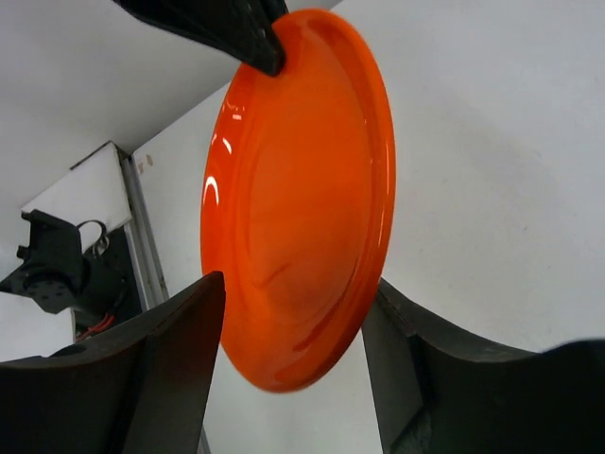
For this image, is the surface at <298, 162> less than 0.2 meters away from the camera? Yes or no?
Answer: yes
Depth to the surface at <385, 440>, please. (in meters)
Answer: 0.100 meters
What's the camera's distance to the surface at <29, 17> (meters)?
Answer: 0.481 meters
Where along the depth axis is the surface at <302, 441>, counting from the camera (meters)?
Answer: 0.328 meters
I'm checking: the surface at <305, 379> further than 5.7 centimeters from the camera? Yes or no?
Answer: yes
